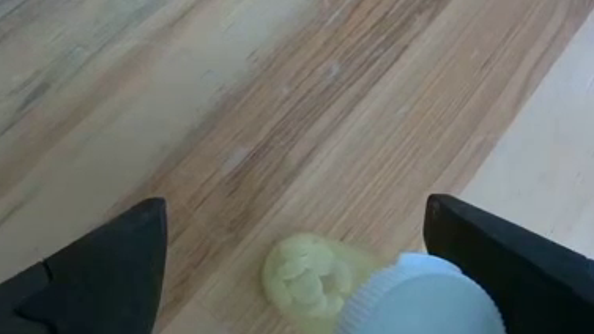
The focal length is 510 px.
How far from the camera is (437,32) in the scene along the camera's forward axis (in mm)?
159

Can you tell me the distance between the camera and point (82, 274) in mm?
69

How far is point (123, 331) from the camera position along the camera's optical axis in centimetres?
8.0

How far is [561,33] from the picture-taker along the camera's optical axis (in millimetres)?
183

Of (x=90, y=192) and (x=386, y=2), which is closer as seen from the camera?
(x=90, y=192)

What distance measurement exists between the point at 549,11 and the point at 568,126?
40 millimetres

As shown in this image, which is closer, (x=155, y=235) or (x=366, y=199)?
(x=155, y=235)

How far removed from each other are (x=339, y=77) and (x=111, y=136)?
64 millimetres

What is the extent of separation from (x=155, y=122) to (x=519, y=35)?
125 mm

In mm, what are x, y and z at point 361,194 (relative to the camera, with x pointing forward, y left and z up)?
(147, -18, -7)

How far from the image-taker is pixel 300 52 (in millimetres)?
138

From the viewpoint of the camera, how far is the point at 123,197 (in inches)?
4.65

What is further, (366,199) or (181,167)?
(366,199)

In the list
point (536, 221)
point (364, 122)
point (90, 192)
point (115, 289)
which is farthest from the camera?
point (536, 221)

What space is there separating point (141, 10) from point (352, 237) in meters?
0.082

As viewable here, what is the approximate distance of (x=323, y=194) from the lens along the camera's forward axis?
141 millimetres

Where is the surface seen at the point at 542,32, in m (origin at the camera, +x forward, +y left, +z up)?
(0.179, -0.083, 0.046)

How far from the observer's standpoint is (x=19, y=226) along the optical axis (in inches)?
4.25

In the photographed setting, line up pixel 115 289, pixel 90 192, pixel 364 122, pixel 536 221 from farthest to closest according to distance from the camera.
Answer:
1. pixel 536 221
2. pixel 364 122
3. pixel 90 192
4. pixel 115 289

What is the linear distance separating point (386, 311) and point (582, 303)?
0.024 metres

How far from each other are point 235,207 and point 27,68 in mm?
59

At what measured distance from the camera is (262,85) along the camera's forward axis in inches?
5.25

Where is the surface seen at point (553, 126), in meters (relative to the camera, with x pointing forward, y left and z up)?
(0.180, -0.086, 0.014)
